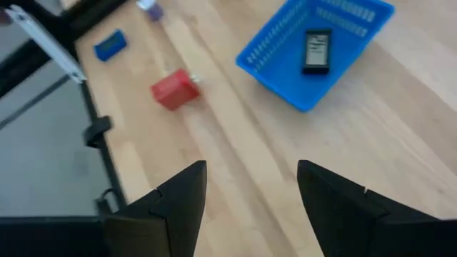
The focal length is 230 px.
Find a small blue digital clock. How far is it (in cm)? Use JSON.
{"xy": [113, 43], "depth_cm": 43.7}
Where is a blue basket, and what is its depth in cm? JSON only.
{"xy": [270, 58], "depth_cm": 32.9}
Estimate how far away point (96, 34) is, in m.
0.48
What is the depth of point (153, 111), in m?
0.38
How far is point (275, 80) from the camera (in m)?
0.33
